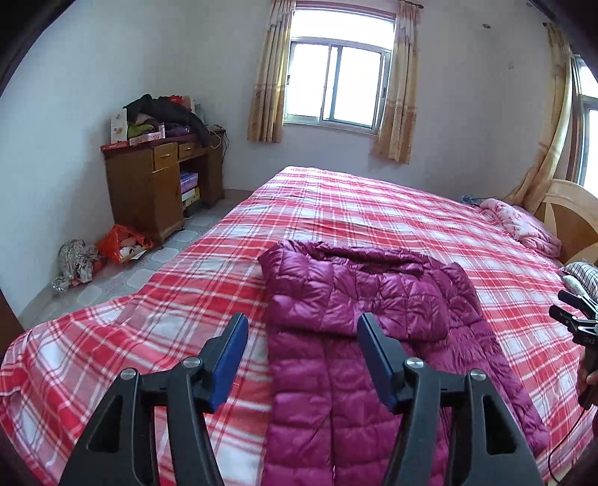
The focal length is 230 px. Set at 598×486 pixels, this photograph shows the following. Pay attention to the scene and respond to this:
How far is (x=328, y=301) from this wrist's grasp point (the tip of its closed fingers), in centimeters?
22.3

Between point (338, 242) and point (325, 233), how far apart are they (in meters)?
0.056

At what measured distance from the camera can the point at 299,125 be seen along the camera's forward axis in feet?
6.781

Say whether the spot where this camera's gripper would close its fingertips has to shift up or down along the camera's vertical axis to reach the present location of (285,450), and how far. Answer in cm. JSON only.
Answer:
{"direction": "down", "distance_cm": 16.2}

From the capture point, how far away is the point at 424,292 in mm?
367

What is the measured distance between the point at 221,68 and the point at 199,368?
2.777m

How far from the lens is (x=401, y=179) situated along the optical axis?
216.2cm

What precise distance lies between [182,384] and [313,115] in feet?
8.233

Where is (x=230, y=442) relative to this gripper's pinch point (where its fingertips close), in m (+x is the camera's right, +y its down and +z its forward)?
(-0.075, 0.162, 0.049)

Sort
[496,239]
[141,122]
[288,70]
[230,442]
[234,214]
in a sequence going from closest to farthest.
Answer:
[230,442] < [234,214] < [496,239] < [141,122] < [288,70]

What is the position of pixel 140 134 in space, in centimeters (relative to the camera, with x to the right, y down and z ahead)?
(-117.7, -90.5, 121.9)

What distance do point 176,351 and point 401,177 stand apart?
2.439 m

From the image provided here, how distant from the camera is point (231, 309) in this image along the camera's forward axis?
356mm

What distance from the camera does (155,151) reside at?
1.235 meters

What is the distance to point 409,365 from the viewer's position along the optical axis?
0.073 meters

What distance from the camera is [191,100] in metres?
1.744

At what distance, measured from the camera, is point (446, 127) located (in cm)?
175.6

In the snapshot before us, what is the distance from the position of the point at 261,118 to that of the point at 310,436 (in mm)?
2391

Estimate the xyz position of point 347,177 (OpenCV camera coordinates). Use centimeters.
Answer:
(29.3, -50.1, 137.3)

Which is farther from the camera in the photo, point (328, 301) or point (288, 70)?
point (288, 70)

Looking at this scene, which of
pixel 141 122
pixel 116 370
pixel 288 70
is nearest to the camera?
pixel 116 370

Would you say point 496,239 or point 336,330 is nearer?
point 336,330

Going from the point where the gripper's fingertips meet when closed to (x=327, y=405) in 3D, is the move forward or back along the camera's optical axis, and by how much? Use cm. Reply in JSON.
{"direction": "forward", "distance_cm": 9.8}

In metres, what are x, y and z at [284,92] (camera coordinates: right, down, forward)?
(-0.156, -1.635, 1.883)

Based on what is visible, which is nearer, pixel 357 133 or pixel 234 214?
pixel 234 214

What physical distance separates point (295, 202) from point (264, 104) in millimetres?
1730

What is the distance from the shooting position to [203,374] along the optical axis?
0.238 ft
